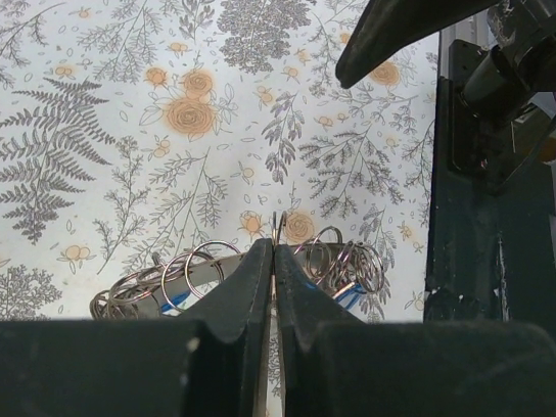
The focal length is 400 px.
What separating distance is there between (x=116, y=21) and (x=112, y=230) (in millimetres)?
230

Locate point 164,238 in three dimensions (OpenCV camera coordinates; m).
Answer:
(-0.087, 0.023, 0.307)

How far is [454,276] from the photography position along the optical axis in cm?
34.1

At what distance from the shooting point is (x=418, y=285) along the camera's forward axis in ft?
1.082

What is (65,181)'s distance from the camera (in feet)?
1.024

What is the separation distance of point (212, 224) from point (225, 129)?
0.096 metres

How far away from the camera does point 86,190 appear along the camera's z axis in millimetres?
312

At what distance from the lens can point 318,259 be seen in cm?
32.1

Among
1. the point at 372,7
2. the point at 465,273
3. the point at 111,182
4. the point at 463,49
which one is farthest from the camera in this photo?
the point at 463,49

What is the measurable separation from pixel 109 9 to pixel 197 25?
9.0 centimetres

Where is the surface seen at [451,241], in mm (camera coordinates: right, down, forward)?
(154, 30, 357)

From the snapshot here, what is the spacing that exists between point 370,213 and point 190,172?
159mm

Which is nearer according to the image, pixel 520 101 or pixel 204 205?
pixel 204 205

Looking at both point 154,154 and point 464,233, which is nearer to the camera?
point 154,154

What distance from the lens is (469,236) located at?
1.190 feet

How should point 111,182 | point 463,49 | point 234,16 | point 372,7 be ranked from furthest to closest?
point 463,49 > point 234,16 > point 111,182 > point 372,7

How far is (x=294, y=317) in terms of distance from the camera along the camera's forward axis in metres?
0.077

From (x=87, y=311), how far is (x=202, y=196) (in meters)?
0.119

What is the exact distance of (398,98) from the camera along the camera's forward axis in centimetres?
42.6

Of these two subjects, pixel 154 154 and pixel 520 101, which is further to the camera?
pixel 520 101

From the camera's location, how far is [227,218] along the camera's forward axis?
32.5 cm

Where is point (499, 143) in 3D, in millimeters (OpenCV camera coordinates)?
(231, -68, 414)

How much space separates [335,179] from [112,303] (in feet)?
0.684
